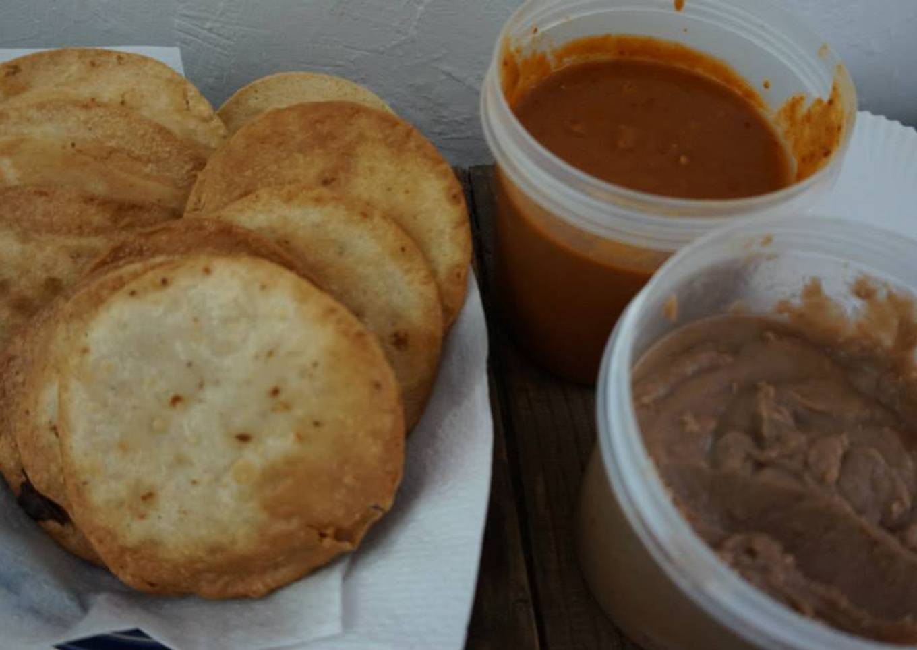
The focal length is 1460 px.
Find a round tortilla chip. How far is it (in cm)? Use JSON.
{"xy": [226, 429], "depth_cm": 42.0}
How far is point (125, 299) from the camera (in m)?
0.425
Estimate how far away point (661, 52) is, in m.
0.509
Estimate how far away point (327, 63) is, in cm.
57.0
